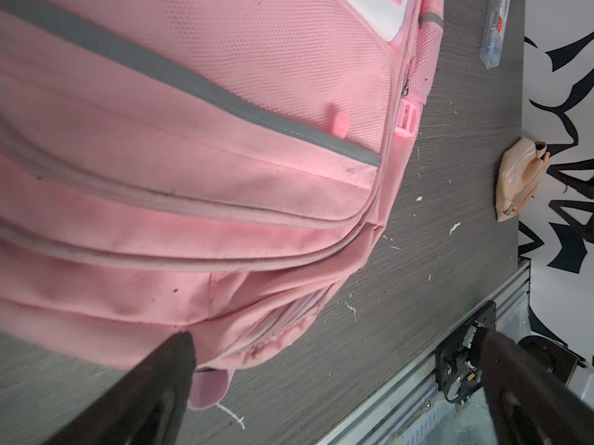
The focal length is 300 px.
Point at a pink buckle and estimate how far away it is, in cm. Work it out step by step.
Pixel: (407, 114)
Endpoints: (404, 136), (411, 102)
Span in the image = √((411 − 404)² + (136 − 102)²) = 35 px
Physical span ≈ 3.3 cm
Depth = focal length × physical span / span in the image = 300 × 3.3 / 35 = 28.3 cm
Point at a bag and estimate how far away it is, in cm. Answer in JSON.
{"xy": [158, 114], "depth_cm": 13.4}
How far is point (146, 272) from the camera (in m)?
0.150
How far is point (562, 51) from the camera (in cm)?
62.4
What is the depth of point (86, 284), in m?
0.131
